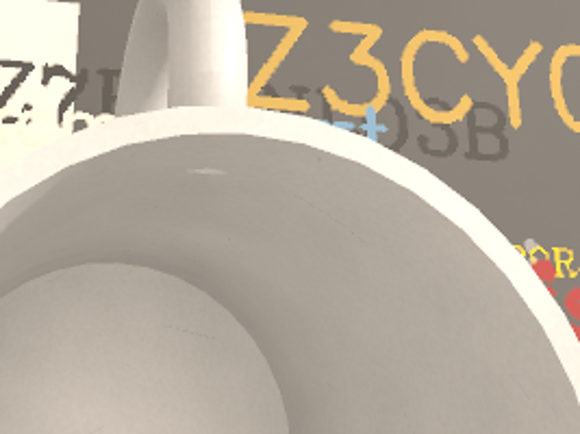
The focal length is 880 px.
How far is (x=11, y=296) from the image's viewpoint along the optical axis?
0.170 m

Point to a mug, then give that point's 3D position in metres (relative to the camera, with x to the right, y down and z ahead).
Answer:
[211,400], at (-0.016, 0.036, 0.180)

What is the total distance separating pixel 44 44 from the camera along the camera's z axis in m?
0.186

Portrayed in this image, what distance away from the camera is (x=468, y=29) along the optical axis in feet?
0.729

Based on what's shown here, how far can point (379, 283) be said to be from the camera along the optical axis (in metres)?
0.121

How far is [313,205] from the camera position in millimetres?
111

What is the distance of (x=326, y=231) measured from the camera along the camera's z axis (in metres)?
0.118

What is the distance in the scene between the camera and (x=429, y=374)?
0.124 m
